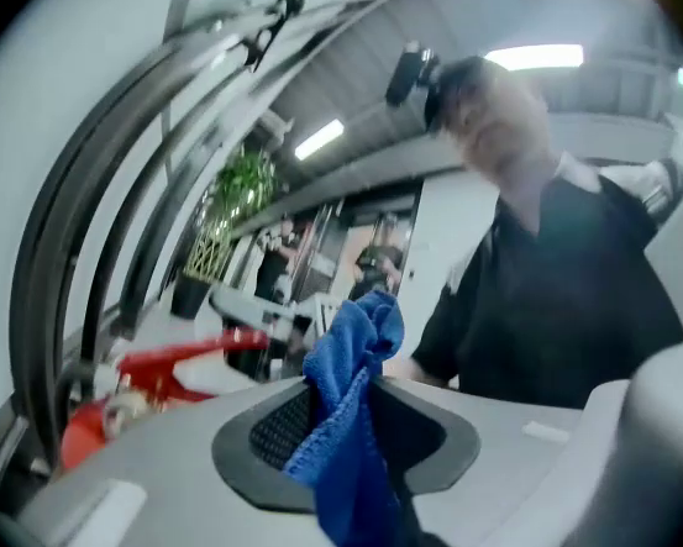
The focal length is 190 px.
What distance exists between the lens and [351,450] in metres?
0.079

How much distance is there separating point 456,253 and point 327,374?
8.706 feet

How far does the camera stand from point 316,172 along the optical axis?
3.985 metres

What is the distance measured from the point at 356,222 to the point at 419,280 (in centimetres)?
202.6

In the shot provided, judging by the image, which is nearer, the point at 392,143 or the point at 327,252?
the point at 392,143

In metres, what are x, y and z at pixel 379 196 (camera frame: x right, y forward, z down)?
(0.778, 3.658, -1.575)

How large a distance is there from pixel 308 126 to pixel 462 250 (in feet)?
10.693

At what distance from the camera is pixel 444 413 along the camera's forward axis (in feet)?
0.187

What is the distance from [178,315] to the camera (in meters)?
1.408

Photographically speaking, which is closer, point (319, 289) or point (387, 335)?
point (387, 335)

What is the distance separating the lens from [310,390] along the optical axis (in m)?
0.090

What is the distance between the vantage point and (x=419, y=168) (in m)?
2.731

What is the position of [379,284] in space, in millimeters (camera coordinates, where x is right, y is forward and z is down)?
(356, 1708, 102)

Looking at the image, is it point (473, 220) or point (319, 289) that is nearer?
point (473, 220)

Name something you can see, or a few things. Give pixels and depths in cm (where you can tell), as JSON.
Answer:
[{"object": "cloth", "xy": [352, 443], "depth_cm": 8.1}, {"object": "extinguisher", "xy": [132, 387]}]

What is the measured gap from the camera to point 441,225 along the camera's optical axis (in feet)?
8.295

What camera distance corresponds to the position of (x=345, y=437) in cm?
7.9

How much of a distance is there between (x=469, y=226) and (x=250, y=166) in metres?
2.729
